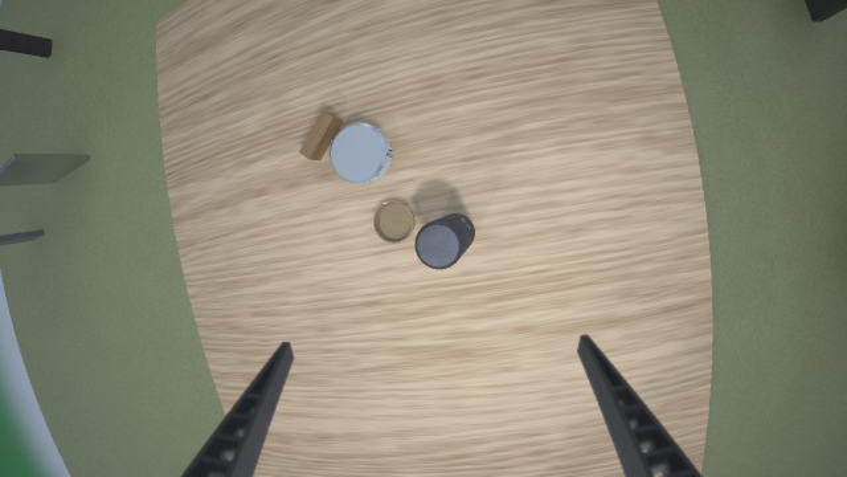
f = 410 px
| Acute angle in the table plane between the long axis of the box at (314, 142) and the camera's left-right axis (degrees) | 56 |
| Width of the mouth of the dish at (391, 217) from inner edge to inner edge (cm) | 6 |
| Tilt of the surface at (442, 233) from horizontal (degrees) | 1 |
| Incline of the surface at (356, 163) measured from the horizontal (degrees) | 0 |
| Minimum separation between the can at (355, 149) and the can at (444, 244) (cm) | 10 |
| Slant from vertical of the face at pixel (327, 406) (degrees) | 90 |
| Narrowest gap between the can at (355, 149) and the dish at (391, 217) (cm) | 3 |
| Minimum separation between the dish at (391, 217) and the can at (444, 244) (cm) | 3 |
